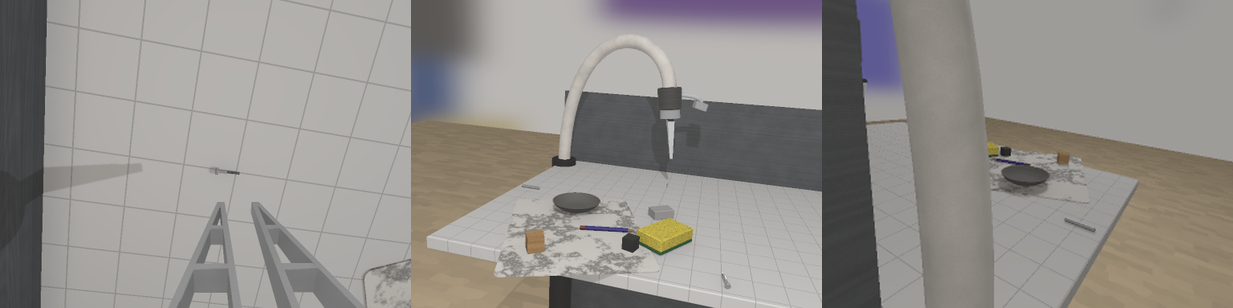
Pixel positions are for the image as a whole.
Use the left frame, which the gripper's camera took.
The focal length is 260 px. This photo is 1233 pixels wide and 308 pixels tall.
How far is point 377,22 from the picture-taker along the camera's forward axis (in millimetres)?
234

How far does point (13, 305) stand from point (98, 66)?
0.749ft

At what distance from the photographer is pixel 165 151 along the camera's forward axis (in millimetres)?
251

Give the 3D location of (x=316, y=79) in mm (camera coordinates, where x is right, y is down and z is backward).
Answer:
(104, -69, -243)

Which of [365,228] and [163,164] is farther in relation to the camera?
[365,228]

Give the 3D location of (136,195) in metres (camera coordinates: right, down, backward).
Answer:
(-0.069, 0.041, -0.260)

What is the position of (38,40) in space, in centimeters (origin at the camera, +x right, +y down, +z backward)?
(-13.7, -9.3, -21.2)

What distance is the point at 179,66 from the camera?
23.4 cm

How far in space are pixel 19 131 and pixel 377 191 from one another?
1.124 feet

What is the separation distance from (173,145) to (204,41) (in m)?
0.098

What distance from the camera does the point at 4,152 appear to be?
191 mm

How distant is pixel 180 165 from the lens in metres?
0.256

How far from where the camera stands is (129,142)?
0.247 meters

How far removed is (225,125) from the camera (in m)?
0.249

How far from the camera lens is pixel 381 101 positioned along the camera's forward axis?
0.251 meters

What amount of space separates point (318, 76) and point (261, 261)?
0.204m

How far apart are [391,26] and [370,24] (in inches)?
0.76

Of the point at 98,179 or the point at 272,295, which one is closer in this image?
the point at 98,179

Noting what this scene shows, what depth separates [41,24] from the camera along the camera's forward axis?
213 millimetres

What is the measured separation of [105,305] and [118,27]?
0.952ft
